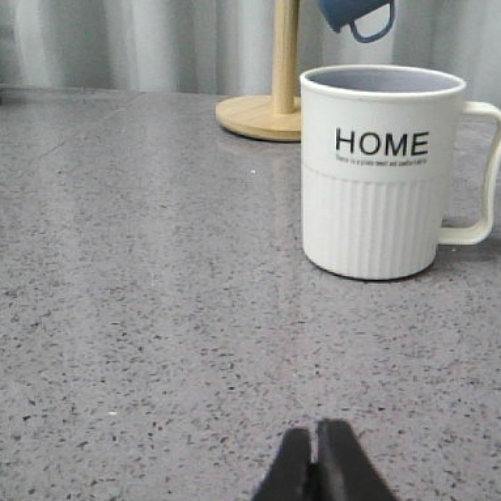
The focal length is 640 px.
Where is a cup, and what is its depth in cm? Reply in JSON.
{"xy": [377, 123], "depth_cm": 29.8}
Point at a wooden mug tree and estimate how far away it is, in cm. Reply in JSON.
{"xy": [270, 118], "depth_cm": 59.5}
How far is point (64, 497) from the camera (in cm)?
20.2
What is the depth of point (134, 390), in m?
0.25
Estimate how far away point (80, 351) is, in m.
0.27
